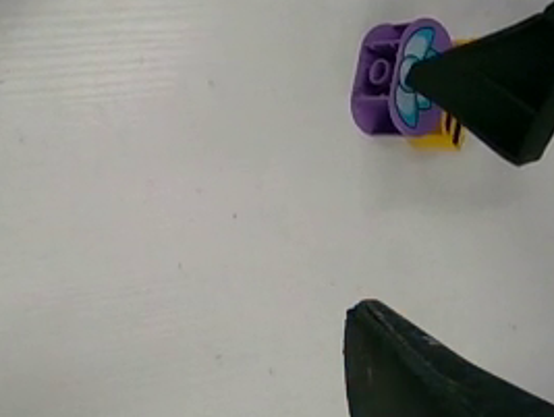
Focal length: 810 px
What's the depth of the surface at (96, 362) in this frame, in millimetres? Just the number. 377
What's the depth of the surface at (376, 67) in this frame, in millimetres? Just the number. 442
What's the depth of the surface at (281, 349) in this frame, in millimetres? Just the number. 440
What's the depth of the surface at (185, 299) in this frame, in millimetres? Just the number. 403
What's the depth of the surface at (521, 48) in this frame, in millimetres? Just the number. 365
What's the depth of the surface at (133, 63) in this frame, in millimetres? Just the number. 374
